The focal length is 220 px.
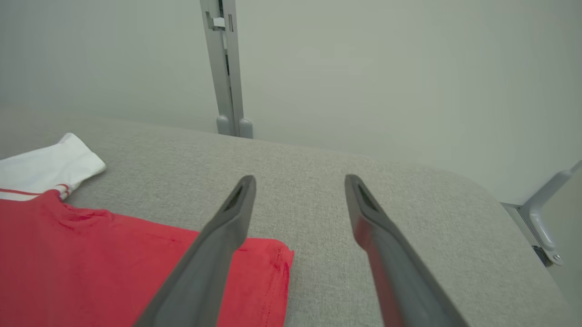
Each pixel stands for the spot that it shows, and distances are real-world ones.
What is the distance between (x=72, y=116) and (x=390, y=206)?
1.805 feet

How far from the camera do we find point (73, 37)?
0.586 metres

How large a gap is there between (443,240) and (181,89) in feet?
2.269

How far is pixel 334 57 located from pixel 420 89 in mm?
222

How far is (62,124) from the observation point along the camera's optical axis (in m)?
0.361

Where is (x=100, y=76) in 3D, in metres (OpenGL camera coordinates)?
(-0.575, 0.258, -0.654)

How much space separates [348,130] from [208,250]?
2.011ft

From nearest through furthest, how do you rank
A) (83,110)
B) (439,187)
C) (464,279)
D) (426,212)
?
(464,279) → (426,212) → (439,187) → (83,110)

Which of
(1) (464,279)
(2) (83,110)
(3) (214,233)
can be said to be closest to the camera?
(3) (214,233)

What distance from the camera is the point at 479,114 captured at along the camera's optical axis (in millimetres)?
550

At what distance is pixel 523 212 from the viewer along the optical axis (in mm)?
712

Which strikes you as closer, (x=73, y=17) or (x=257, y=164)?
(x=257, y=164)

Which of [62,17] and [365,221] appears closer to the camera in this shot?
[365,221]

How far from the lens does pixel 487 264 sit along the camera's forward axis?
23.5cm

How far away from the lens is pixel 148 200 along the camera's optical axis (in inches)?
9.85

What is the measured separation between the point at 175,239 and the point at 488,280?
314mm

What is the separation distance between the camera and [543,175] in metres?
0.628

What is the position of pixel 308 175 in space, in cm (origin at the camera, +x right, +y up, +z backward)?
(2.4, -1.8, -31.3)

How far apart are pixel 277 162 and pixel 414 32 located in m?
0.415

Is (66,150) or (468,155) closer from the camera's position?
(66,150)

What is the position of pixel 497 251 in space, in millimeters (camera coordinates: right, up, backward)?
(238, -104, -249)

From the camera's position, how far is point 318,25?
48.5 cm

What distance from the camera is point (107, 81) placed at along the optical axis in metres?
0.660
